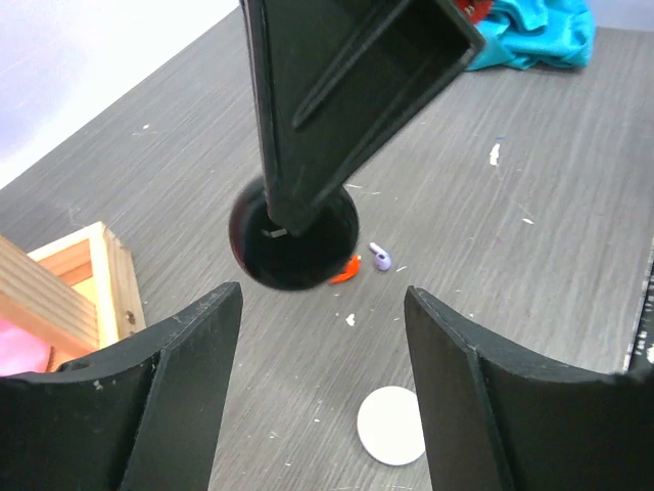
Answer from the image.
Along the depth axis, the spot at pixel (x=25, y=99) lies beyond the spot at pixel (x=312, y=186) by 0.415 m.
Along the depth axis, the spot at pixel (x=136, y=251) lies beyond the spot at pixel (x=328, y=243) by 0.273 m.
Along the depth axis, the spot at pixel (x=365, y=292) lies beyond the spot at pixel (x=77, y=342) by 0.068 m.
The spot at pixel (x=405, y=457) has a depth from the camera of 0.259 m.
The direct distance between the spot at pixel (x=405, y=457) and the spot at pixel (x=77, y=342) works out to 0.238 m.
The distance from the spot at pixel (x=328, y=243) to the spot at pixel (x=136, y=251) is 0.339 m.
